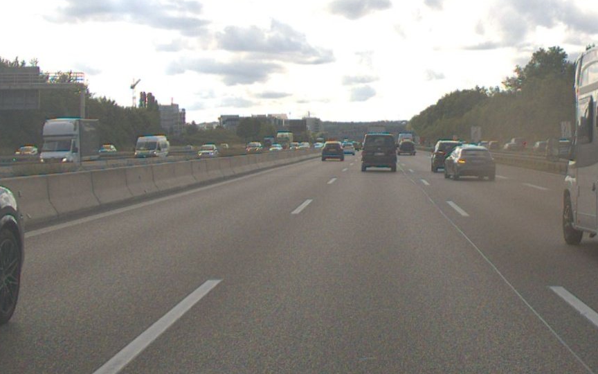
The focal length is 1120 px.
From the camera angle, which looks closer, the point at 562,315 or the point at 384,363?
the point at 384,363

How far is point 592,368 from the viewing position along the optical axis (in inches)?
299

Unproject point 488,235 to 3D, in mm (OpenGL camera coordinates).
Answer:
(3167, -768, -18465)

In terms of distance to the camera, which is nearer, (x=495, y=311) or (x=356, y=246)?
(x=495, y=311)

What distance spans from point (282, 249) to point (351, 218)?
22.7 ft

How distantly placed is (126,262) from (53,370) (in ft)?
22.8

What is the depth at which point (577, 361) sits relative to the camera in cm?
774

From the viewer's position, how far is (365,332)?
29.8 feet

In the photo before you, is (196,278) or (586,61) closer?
(196,278)

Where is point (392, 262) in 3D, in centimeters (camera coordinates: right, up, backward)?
(120, -92, -1442)

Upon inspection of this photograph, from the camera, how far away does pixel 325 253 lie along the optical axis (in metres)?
15.5

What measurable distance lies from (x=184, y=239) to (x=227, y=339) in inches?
363

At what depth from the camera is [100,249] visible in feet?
53.7

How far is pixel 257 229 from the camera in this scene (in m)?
19.7

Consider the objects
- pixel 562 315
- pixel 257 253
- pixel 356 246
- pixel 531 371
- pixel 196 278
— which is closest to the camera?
pixel 531 371

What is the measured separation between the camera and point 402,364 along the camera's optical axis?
766 cm

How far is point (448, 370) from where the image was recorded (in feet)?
24.7

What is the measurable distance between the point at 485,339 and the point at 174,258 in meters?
6.73

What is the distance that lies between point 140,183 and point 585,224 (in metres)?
17.3

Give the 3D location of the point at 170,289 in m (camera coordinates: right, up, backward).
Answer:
(-1.30, -1.00, -11.64)

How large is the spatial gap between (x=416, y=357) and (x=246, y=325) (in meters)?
1.96

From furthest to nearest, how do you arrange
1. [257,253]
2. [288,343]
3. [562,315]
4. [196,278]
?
[257,253] → [196,278] → [562,315] → [288,343]

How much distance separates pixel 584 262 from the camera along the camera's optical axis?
47.2 feet
